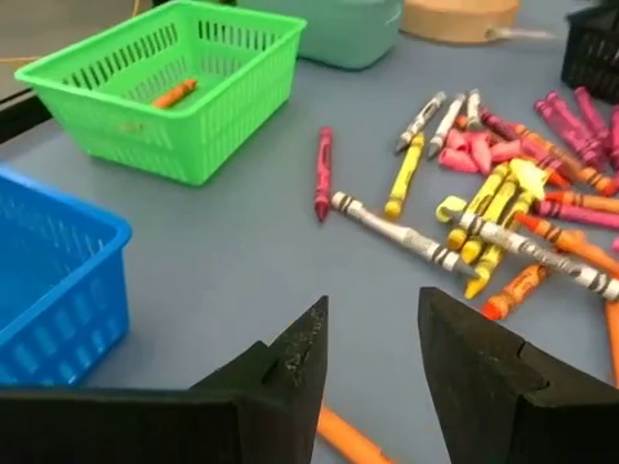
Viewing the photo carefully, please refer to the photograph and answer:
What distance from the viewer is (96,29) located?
2.654 metres

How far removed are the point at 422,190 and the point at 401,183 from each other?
0.053 feet

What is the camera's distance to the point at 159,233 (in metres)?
0.227

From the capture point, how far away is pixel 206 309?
19.3 centimetres

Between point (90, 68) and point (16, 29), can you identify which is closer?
point (90, 68)

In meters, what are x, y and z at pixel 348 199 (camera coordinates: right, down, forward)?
(0.022, -0.018, 0.235)

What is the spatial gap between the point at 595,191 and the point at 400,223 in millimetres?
131

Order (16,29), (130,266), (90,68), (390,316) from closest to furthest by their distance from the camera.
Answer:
1. (390,316)
2. (130,266)
3. (90,68)
4. (16,29)

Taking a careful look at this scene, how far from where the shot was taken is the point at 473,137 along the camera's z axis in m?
0.283

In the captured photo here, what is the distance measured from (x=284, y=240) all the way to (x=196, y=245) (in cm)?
4.6

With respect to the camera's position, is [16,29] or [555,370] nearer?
[555,370]

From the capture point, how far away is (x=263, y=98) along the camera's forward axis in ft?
0.943

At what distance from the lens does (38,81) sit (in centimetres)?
22.9

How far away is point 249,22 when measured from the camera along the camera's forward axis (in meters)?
0.315

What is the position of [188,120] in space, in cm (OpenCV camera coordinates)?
(-6.0, -5.6, 21.1)

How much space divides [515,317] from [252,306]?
0.122 m

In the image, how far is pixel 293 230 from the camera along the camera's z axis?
230mm

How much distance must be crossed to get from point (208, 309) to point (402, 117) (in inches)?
8.26

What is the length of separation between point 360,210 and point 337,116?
114 millimetres

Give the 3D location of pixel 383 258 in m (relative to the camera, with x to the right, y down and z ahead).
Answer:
(0.038, 0.014, 0.215)

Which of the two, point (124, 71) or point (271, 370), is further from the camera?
point (124, 71)

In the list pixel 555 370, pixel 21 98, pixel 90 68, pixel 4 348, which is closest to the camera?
pixel 555 370

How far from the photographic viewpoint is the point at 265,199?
0.248 meters
